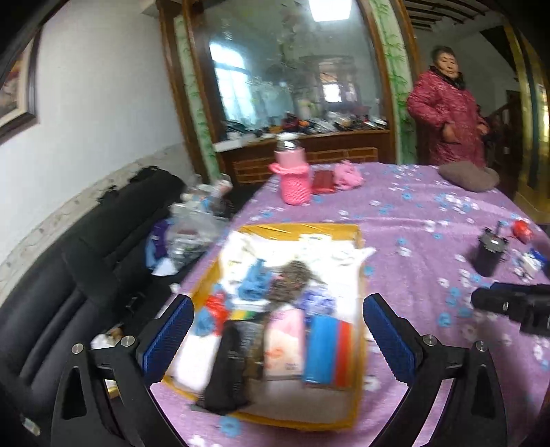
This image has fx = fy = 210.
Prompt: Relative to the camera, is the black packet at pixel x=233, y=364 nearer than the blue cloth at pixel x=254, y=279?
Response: Yes.

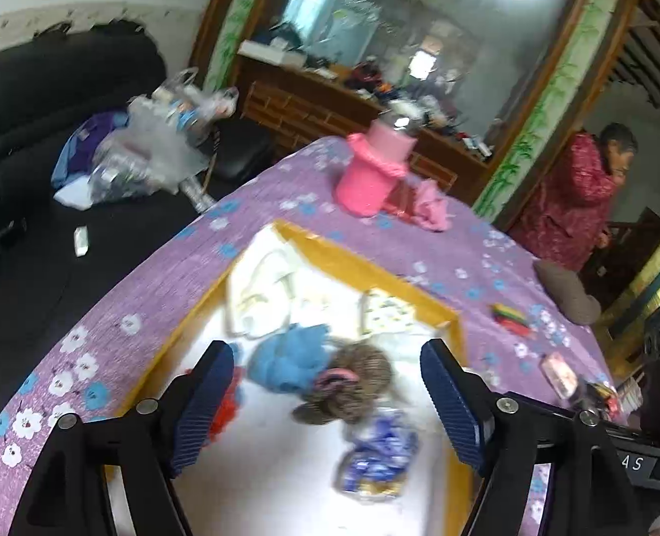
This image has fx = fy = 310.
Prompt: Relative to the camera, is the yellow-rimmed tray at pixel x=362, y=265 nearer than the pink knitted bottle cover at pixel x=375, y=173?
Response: Yes.

